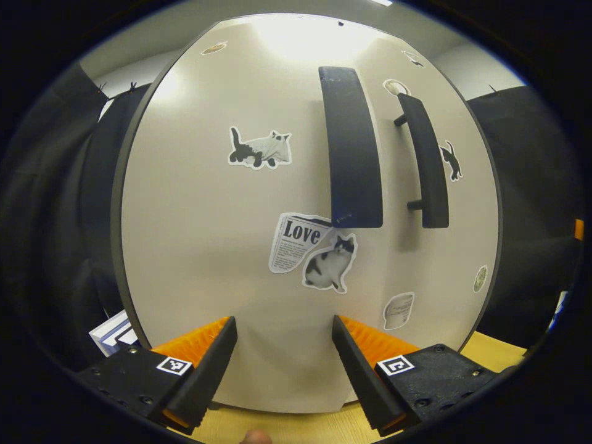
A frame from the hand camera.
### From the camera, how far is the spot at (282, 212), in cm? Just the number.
14.0

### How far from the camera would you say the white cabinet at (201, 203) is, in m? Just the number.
0.136

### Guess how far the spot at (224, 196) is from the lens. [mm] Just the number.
138

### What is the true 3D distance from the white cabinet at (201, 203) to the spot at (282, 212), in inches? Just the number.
2.4

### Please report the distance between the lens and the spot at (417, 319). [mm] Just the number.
148

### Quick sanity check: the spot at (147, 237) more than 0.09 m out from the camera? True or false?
True.

